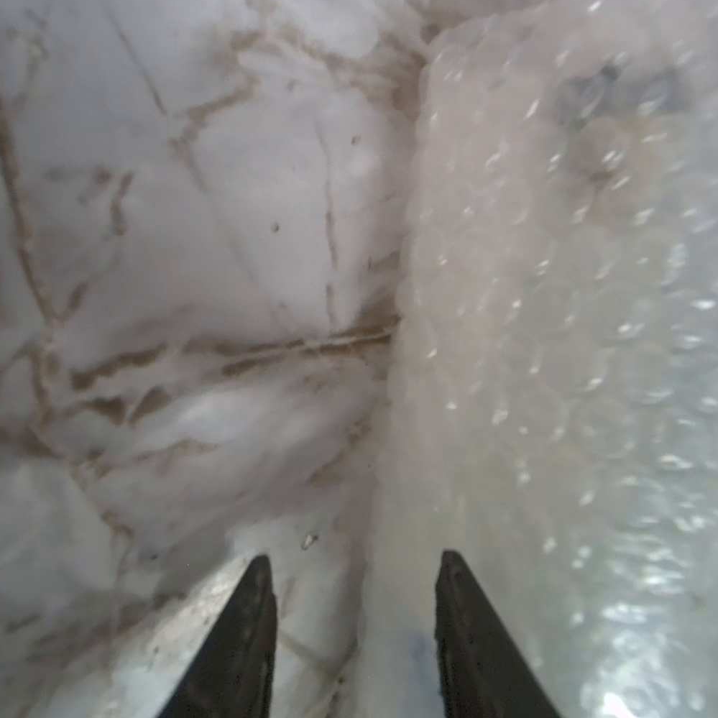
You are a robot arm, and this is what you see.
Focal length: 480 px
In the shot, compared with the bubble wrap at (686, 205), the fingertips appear lower.
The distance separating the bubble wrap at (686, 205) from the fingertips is 91 millimetres.
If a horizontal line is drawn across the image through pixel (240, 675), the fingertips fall above it.
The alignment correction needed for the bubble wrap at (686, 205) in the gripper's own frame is 61 millimetres right and 63 millimetres up.
